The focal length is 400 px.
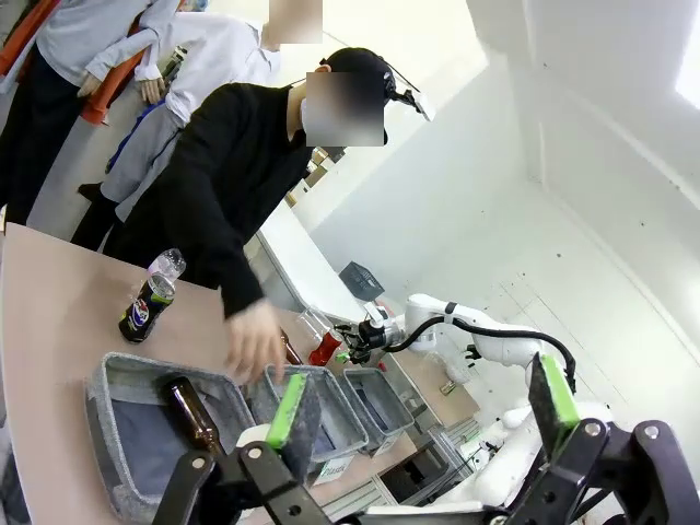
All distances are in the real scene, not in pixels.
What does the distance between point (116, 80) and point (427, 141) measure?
1.86 m

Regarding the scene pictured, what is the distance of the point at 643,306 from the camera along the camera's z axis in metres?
2.88

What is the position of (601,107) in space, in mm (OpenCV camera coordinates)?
(1367, -877, 1733)

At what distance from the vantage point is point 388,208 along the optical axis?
110.75 inches

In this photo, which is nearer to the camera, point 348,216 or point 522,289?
point 348,216

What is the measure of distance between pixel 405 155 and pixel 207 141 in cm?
183.6

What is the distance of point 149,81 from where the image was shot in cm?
115.0

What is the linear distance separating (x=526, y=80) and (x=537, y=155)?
3.190 ft

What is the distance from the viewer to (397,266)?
363.9 cm

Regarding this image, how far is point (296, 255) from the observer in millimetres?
1816

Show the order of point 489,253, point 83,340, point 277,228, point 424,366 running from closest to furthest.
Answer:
point 83,340
point 277,228
point 424,366
point 489,253

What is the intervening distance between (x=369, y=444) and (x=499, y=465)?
13.79 inches

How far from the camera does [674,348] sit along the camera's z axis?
268.0 centimetres

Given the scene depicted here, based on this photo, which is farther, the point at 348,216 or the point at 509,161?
the point at 509,161

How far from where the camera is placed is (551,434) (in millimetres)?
98

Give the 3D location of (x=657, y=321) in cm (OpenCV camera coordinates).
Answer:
(278.1, 47.5, 279.8)

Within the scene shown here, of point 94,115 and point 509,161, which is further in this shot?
point 509,161

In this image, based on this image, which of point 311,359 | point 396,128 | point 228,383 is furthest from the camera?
point 396,128

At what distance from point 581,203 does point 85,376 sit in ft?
11.47

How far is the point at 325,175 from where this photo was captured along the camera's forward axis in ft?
8.35

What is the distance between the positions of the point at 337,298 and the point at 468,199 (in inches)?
79.33

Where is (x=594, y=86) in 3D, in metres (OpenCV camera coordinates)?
(1.272, -0.946, 1.637)

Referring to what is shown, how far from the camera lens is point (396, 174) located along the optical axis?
8.303 feet
